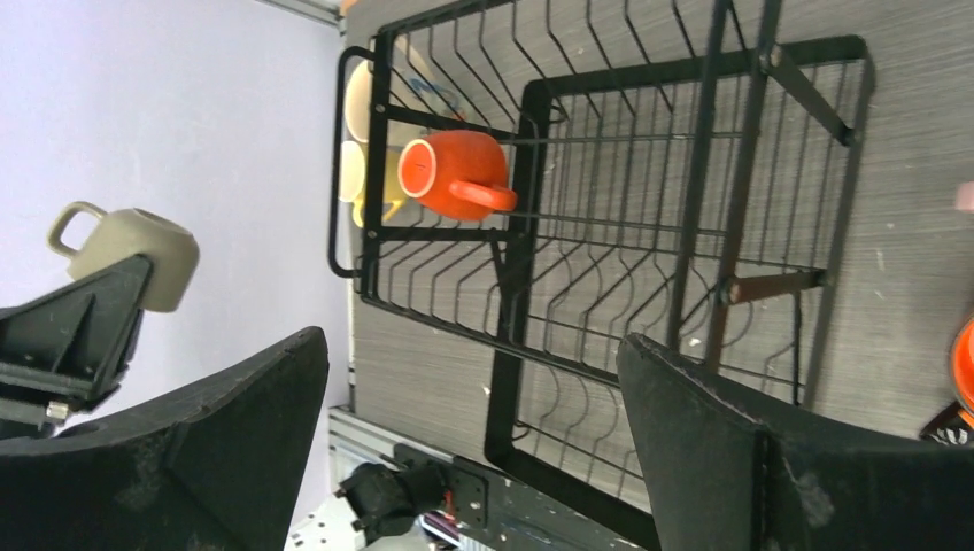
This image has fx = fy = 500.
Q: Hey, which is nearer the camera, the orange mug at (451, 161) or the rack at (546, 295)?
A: orange mug
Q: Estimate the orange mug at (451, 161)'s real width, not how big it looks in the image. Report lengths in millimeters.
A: 72
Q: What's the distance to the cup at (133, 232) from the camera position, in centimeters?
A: 31.4
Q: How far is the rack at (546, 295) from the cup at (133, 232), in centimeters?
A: 37.6
